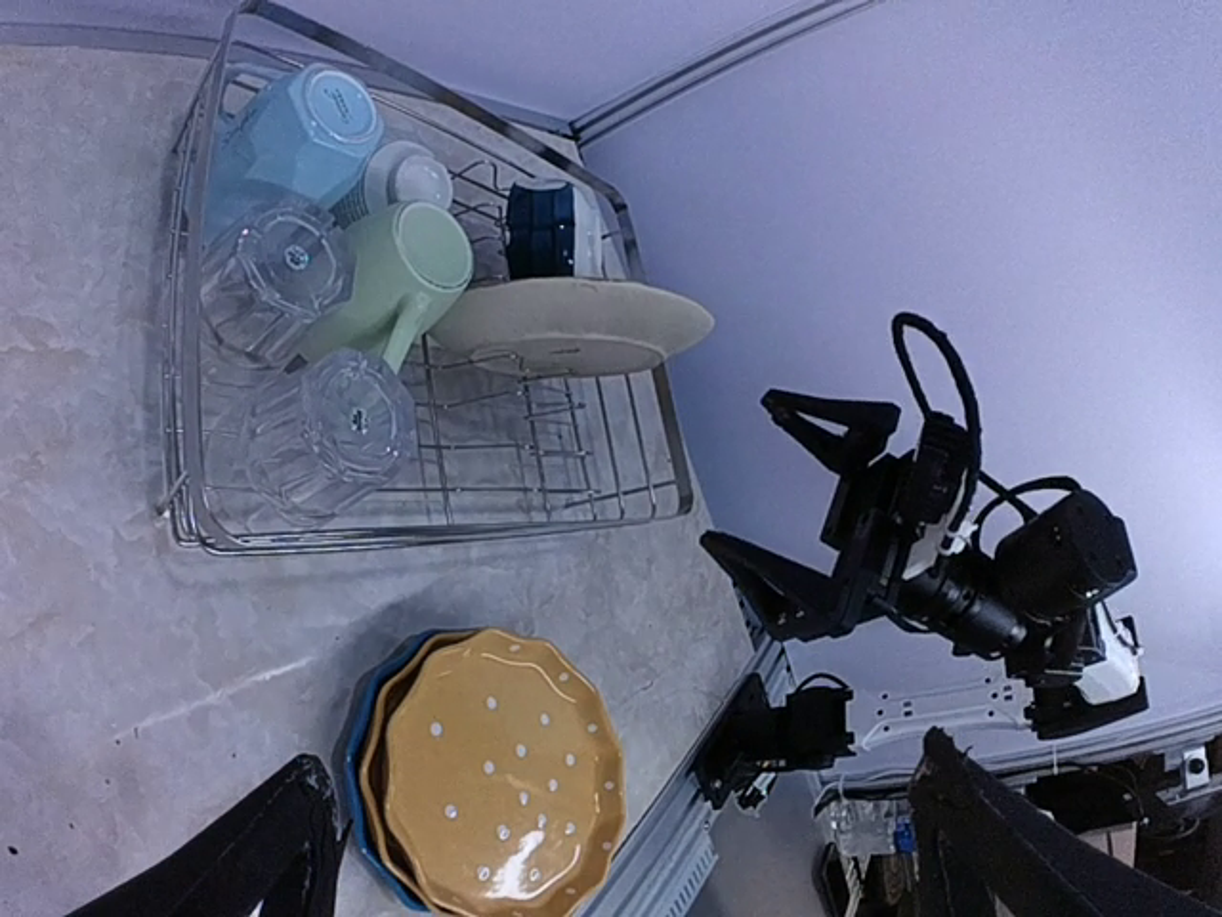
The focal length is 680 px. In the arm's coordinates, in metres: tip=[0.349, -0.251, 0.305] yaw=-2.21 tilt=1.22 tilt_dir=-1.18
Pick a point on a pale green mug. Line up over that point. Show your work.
Pale green mug: at (413, 249)
Spot straight below the gripper: (124, 738)
Offset right in the picture ≈ 0.049 m
Offset up in the picture ≈ 0.253 m
Picture right, in the arm's axes = (cos(yaw), sin(yaw)) = (cos(-2.21), sin(-2.21)) = (-0.597, -0.803)
Picture up, in the arm's axes = (-sin(yaw), cos(yaw)) = (0.803, -0.597)
Move = offset right × picture right + offset up × picture up = 0.049 × (-0.597, -0.803) + 0.253 × (0.803, -0.597) = (0.174, -0.190) m
Goal = tip + move = (0.349, -0.251) + (0.174, -0.190) = (0.523, -0.441) m
Length of the move = √(0.174² + (-0.190)²) = 0.258 m
Already lined up (within 0.02 m)? 0.258 ≥ 0.02, so no
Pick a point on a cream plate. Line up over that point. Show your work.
Cream plate: at (503, 807)
Spot straight below the gripper: (124, 738)
Offset right in the picture ≈ 0.222 m
Offset up in the picture ≈ -0.013 m
Picture right, in the arm's axes = (cos(yaw), sin(yaw)) = (cos(-2.21), sin(-2.21)) = (-0.597, -0.803)
Picture up, in the arm's axes = (-sin(yaw), cos(yaw)) = (0.803, -0.597)
Move = offset right × picture right + offset up × picture up = 0.222 × (-0.597, -0.803) + (-0.013) × (0.803, -0.597) = (-0.143, -0.171) m
Goal = tip + move = (0.349, -0.251) + (-0.143, -0.171) = (0.206, -0.422) m
Length of the move = √((-0.143)² + (-0.171)²) = 0.223 m
Already lined up (within 0.02 m)? 0.223 ≥ 0.02, so no
